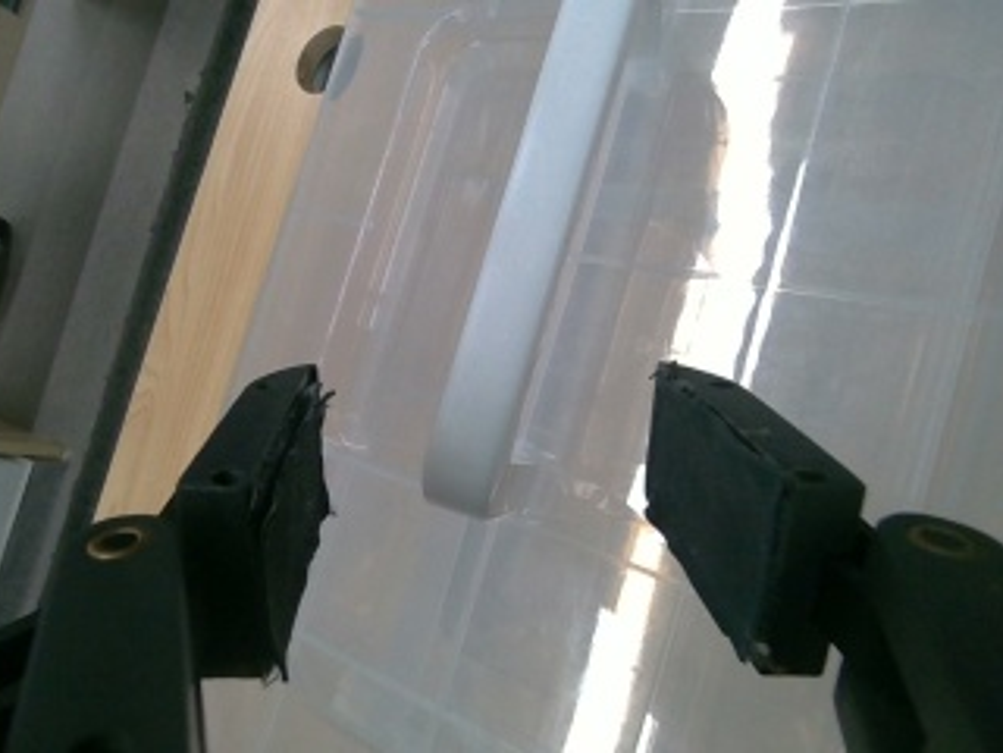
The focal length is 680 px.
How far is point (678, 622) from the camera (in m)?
0.293
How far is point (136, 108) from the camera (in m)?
1.564
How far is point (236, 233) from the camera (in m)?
0.473
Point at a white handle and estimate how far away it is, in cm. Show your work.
Location: (521, 299)
Endpoints: (491, 240), (563, 261)
Span in pixels = sqrt((563 - 491)^2 + (261 - 240)^2) = 75 px
Actual span ≈ 1.3 cm
Distance = focal length * actual span / span in pixels = 680 * 1.3 / 75 = 11.8 cm
